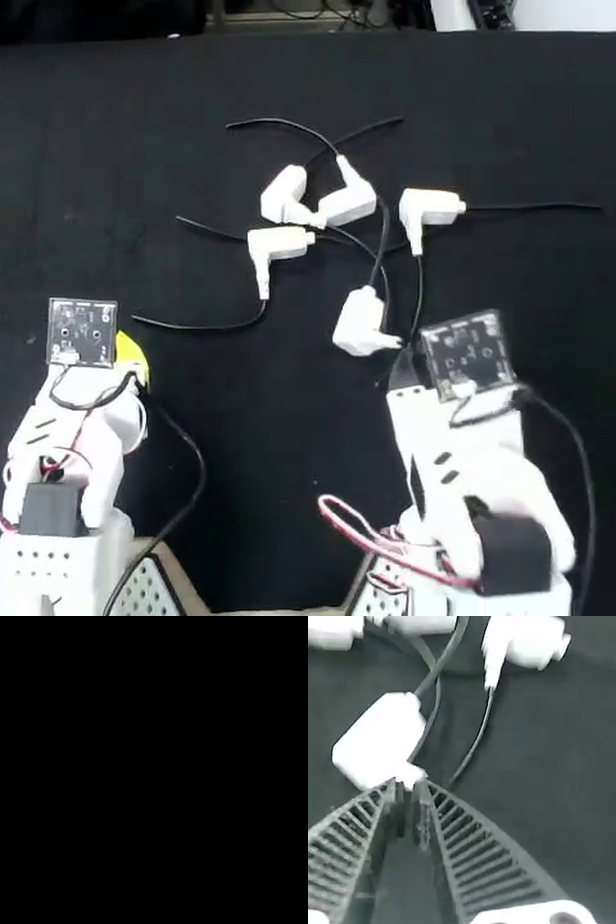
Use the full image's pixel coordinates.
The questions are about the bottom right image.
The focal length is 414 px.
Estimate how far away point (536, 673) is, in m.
0.280
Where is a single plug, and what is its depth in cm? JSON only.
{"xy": [524, 637], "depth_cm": 27.1}
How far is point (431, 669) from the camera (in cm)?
26.6
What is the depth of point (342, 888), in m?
0.084
